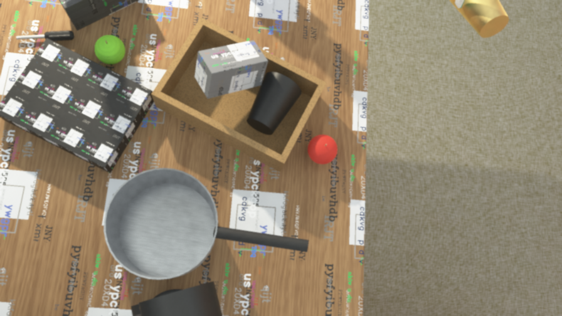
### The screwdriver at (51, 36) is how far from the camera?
1027 millimeters

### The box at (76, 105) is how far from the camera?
964 millimeters

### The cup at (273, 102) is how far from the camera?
981 millimeters

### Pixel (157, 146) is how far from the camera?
1014 millimeters

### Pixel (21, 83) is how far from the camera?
962 millimeters

